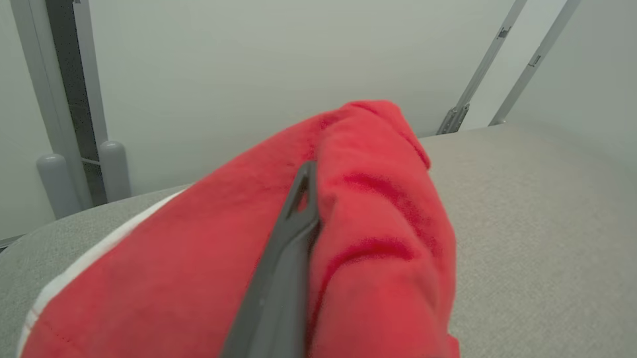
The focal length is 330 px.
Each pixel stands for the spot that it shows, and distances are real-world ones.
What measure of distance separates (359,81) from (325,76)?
10.4 cm

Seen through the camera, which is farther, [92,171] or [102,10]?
[92,171]

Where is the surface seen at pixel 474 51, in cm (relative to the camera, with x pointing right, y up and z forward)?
(45.8, 37.3, 90.5)

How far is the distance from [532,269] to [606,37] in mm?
727

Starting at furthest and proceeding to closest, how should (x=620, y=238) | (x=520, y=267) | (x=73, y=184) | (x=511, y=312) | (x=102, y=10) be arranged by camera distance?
(x=73, y=184) → (x=620, y=238) → (x=102, y=10) → (x=520, y=267) → (x=511, y=312)

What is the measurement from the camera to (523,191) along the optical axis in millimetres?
480

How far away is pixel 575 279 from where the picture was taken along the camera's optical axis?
0.365 meters

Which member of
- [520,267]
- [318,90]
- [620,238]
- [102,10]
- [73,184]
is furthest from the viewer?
[318,90]

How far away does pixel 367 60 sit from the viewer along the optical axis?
2.330 ft

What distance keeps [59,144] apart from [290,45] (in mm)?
408

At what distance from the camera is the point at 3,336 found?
0.227m

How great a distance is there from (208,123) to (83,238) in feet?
1.172

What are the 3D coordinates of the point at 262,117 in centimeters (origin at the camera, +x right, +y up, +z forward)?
(-11.9, 13.0, 67.1)

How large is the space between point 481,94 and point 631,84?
0.412 meters

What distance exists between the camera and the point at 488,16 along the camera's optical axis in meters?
0.824

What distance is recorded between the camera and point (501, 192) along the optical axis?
46.6 cm

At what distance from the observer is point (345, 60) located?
67.7 cm

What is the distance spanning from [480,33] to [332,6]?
520 mm

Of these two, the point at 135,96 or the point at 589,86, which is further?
the point at 589,86

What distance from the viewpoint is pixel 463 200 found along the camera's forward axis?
429 mm

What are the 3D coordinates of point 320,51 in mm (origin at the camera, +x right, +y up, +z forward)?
(4, 255, 630)

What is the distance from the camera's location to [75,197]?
21.95 inches
